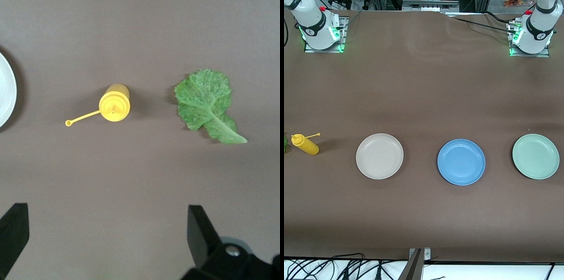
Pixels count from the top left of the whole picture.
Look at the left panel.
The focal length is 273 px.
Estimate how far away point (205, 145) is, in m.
0.58
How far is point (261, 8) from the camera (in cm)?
52.2
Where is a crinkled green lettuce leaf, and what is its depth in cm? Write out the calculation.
Location: (206, 103)
Endpoints: (195, 72), (216, 140)
Apparent size = sqrt((216 - 195)**2 + (140 - 72)**2) = 71 px
Real size ~ 14.3 cm
Depth = focal length * real size / apparent size = 273 * 14.3 / 71 = 55.0 cm
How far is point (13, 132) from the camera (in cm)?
57.4
